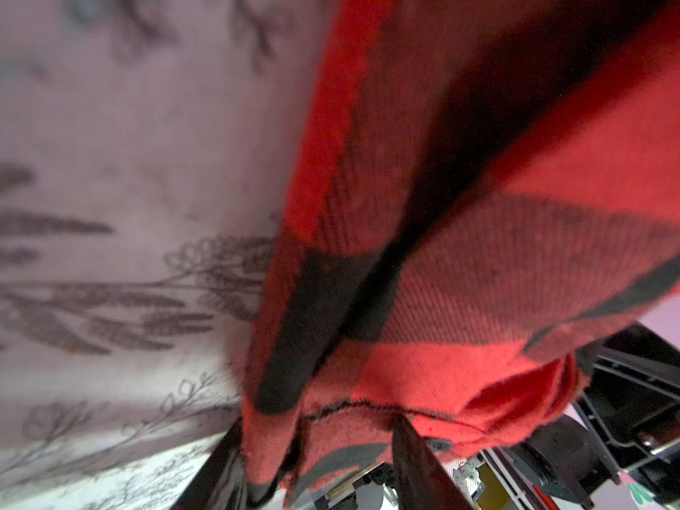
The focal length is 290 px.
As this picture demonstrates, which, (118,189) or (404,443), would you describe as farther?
(404,443)

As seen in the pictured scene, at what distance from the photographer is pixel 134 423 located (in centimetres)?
5.9

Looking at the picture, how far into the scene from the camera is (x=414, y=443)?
0.254 feet

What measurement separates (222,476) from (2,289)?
58 millimetres

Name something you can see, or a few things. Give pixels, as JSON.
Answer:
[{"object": "shirt", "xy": [455, 264]}]

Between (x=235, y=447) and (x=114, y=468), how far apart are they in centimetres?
3.1

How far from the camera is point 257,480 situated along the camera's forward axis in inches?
3.03

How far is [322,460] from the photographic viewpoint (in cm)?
9.7

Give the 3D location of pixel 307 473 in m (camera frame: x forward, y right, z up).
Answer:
(0.099, -0.012, -0.073)

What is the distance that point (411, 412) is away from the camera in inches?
3.64

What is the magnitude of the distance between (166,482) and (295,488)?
46 mm

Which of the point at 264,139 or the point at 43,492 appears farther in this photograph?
the point at 43,492

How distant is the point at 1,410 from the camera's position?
0.128ft

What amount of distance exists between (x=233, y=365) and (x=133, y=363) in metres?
0.022

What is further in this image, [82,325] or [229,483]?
[229,483]

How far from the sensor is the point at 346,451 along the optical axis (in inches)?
3.87

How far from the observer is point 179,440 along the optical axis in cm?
7.7

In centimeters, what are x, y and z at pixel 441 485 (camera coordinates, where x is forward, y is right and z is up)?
(6.4, 2.3, -4.9)
